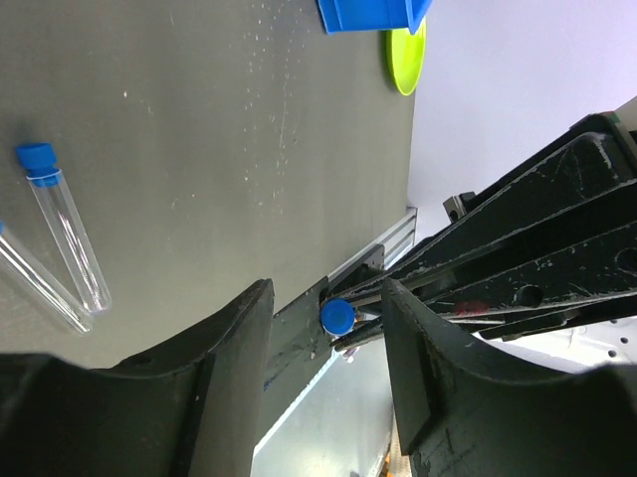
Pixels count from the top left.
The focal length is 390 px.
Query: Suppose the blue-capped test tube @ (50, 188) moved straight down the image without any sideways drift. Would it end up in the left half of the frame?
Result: Yes
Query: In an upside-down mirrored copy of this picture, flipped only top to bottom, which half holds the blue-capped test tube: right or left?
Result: Left
